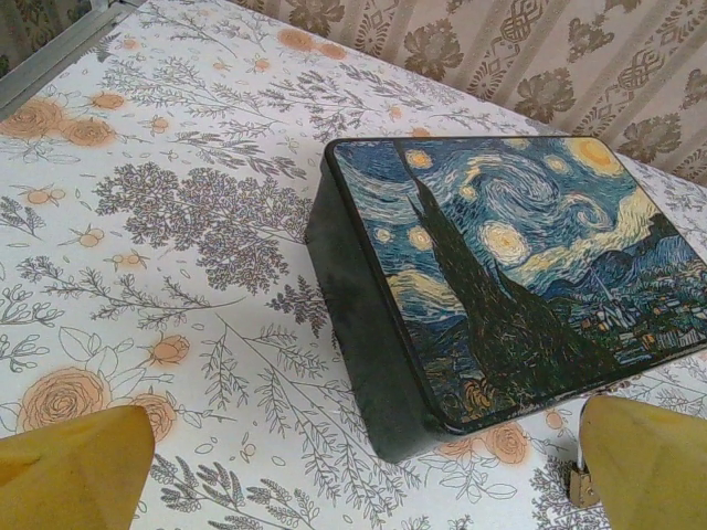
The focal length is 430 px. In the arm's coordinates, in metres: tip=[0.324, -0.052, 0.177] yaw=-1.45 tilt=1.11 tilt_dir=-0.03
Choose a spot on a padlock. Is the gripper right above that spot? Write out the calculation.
Padlock: pixel (577, 486)
Going straight down, the gripper lands at: (271, 514)
Offset right in the picture ≈ 0.178 m
Offset up in the picture ≈ 0.018 m
Picture right, in the arm's axes = (cos(yaw), sin(yaw)) = (cos(-1.45), sin(-1.45)) = (0.121, -0.993)
Picture up, in the arm's axes = (-sin(yaw), cos(yaw)) = (0.993, 0.121)
Move = offset right * picture right + offset up * picture up = 0.178 * (0.121, -0.993) + 0.018 * (0.993, 0.121) = (0.039, -0.175) m
New position = tip + move = (0.324, -0.052) + (0.039, -0.175) = (0.363, -0.227) m
Distance to move = sqrt(0.039^2 + (-0.175)^2) = 0.179 m
Lined up (within 0.02 m)? 0.179 >= 0.02, so no
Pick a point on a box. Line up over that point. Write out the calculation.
Box: pixel (497, 276)
Going straight down, the gripper lands at: (271, 514)
Offset right in the picture ≈ 0.100 m
Offset up in the picture ≈ 0.107 m
Picture right, in the arm's axes = (cos(yaw), sin(yaw)) = (cos(-1.45), sin(-1.45)) = (0.121, -0.993)
Picture up, in the arm's axes = (-sin(yaw), cos(yaw)) = (0.993, 0.121)
Move = offset right * picture right + offset up * picture up = 0.100 * (0.121, -0.993) + 0.107 * (0.993, 0.121) = (0.118, -0.086) m
New position = tip + move = (0.324, -0.052) + (0.118, -0.086) = (0.442, -0.138) m
Distance to move = sqrt(0.118^2 + (-0.086)^2) = 0.146 m
Lined up to begin with (within 0.02 m)? 0.146 >= 0.02, so no
